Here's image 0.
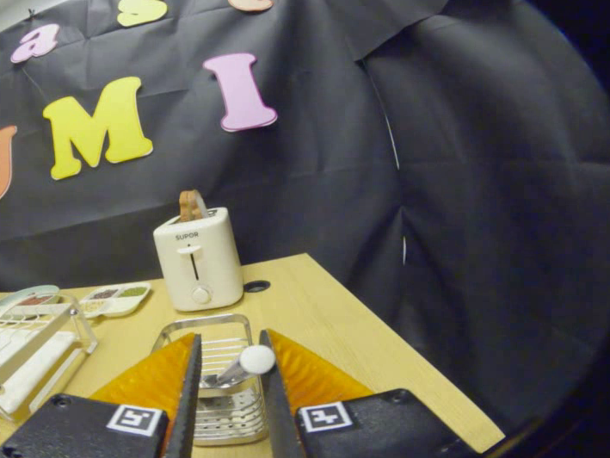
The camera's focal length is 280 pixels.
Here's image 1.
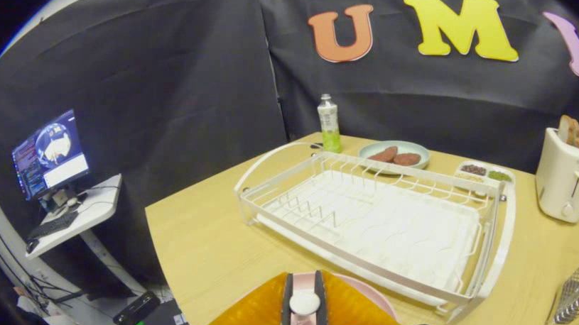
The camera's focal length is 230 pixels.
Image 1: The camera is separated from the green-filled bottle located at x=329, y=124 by 67.2 centimeters.
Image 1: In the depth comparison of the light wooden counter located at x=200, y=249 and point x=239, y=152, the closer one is the light wooden counter located at x=200, y=249.
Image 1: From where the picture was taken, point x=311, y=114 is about 104.7 centimeters away.
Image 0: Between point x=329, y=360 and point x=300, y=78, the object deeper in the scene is point x=300, y=78.
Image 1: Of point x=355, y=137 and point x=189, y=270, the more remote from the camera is point x=355, y=137.
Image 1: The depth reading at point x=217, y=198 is 55.3 centimeters.
